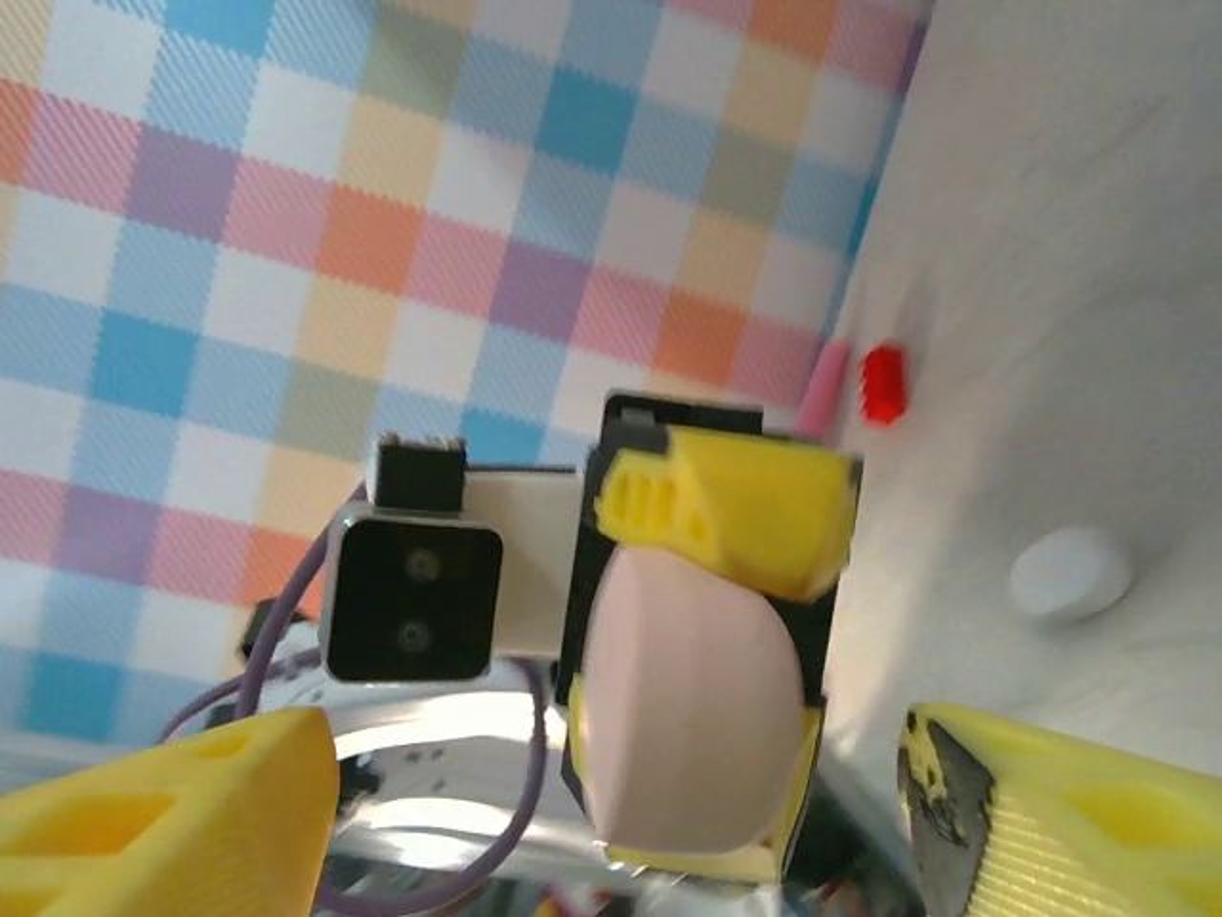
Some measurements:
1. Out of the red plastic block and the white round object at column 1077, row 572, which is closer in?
white round object
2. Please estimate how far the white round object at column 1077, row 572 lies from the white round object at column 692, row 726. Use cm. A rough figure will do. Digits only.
36
